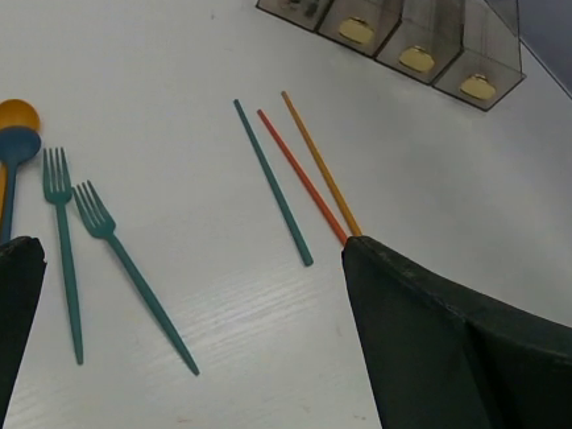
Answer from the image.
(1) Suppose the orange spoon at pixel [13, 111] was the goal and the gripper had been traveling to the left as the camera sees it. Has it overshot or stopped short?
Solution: stopped short
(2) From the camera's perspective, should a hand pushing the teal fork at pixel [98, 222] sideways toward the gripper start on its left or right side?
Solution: left
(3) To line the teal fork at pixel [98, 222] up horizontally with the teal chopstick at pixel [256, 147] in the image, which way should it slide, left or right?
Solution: right
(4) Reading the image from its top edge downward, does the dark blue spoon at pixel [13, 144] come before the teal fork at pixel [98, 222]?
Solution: yes
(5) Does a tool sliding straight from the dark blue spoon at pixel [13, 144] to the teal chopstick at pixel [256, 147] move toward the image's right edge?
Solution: yes
